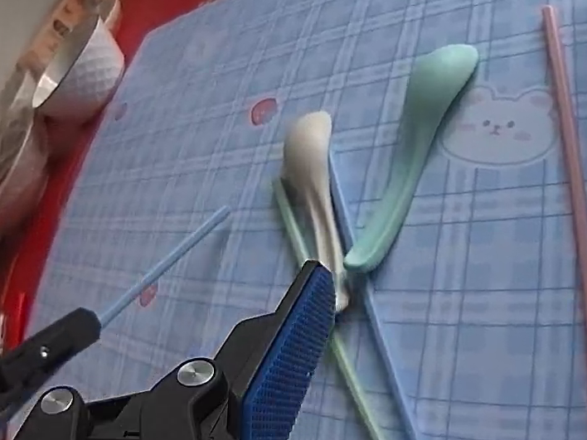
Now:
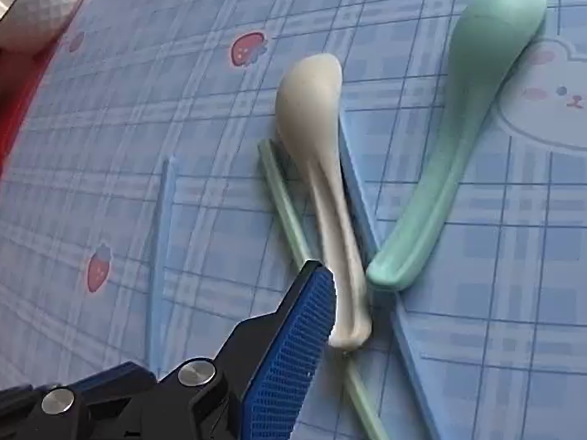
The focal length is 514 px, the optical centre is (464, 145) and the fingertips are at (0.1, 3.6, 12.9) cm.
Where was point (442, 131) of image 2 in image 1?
[398, 159]
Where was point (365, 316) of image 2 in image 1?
[344, 293]
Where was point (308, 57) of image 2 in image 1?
[308, 114]
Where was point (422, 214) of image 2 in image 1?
[384, 218]
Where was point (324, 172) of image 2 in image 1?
[318, 196]
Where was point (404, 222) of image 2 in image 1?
[372, 225]
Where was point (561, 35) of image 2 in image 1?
[488, 81]
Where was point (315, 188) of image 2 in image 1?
[312, 208]
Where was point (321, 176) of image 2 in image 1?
[316, 200]
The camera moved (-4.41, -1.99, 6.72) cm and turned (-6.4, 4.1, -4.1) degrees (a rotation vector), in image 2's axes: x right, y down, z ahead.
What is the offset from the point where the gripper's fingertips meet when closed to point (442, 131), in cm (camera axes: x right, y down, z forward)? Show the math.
In image 1: (398, 159)
Lens distortion: small
With the camera's turn undone = (398, 159) rotated by (6.4, -4.1, 4.1) degrees = (361, 95)
Disparity in x = 361 − 442 = -81 px
Pixels from centre = 361 − 464 = -103 px
Depth = (focal length × move right − pixels from centre × move ahead) / disparity = (514 × (-4.41) − (-103) × 6.72) / (-81) = (-2266.74 − (-692.16)) / (-81) = -1574.58 / (-81) = 19.4 cm
Right of the camera = (x − centre x) × depth / focal length = (442 − 464) × 19.4 / 514 = -0.8 cm
Down from the camera = (y − centre y) × depth / focal length = (131 − 145) × 19.4 / 514 = -0.5 cm
From the fingertips = (right, down, depth) − fingertips = (-0.8, -0.5, 19.4) − (0.1, 3.6, 12.9) = (-0.9, -4.1, 6.5) cm
Would the fingertips close on that exact spot? no
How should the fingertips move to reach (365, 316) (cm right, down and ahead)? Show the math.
In image 1: (344, 293)
Lens distortion: small
With the camera's turn undone = (344, 293) rotated by (6.4, -4.1, 4.1) degrees = (300, 225)
Disparity in y = 225 − 316 = -91 px
Pixels from centre = 225 − 145 = 80 px
Depth = (focal length × move down − pixels from centre × move ahead) / disparity = (514 × (-1.99) − 80 × 6.72) / (-91) = (-1022.86 − 537.6) / (-91) = -1560.46 / (-91) = 17.1 cm
Right of the camera ≈ -3.5 cm
Down from the camera ≈ 6.0 cm
From the fingertips = (right, down, depth) − fingertips = (-3.5, 6.0, 17.1) − (0.1, 3.6, 12.9) = (-3.6, 2.4, 4.2) cm
Would the fingertips close on that exact spot? no
